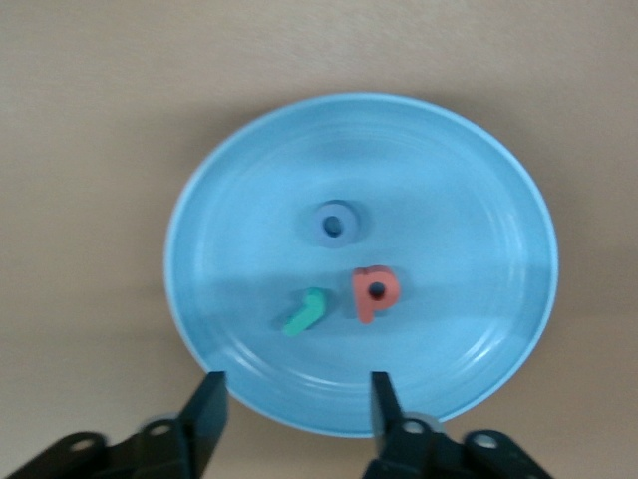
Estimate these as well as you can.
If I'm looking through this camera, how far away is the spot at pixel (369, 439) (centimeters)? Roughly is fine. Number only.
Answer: 26
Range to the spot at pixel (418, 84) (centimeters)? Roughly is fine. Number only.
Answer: 18
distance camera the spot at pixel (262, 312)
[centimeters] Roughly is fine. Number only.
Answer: 22
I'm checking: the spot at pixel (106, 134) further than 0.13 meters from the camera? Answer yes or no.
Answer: yes
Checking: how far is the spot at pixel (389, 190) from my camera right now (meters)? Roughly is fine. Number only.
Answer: 0.20
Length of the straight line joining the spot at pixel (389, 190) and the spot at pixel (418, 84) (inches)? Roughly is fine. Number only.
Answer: 2
